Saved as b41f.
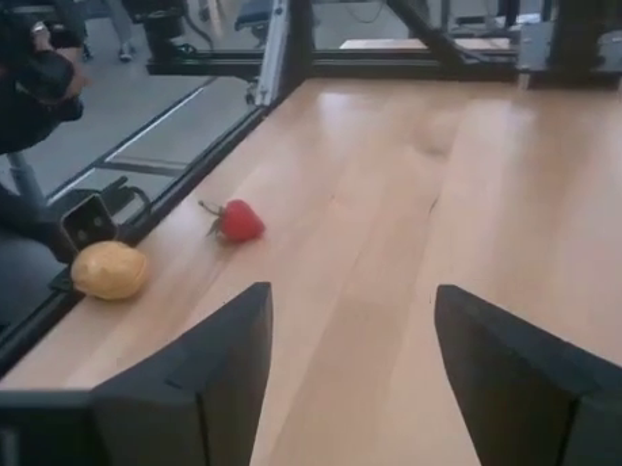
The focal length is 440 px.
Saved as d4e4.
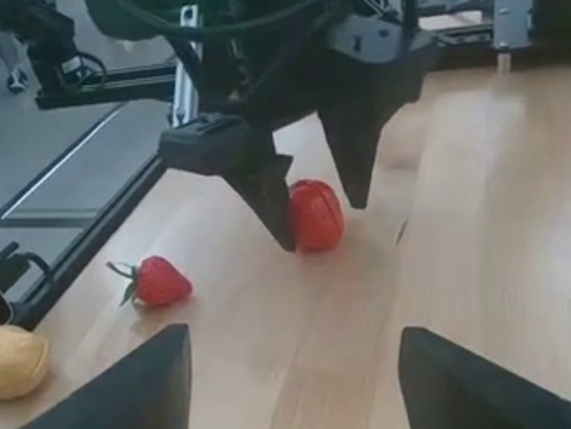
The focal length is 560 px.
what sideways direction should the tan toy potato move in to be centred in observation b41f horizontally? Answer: Right
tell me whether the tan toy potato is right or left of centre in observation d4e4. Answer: Left
